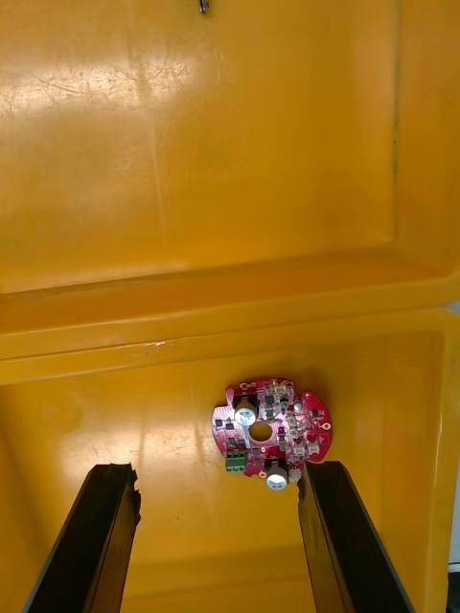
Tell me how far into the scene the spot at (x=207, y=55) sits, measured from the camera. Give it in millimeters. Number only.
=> 216
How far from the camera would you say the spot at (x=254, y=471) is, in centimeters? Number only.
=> 30.2
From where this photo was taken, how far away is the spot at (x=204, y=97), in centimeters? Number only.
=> 22.3
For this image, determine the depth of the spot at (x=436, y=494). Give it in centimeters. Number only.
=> 24.5
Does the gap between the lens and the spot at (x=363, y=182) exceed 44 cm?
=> no
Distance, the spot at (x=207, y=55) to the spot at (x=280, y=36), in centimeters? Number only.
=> 4.3
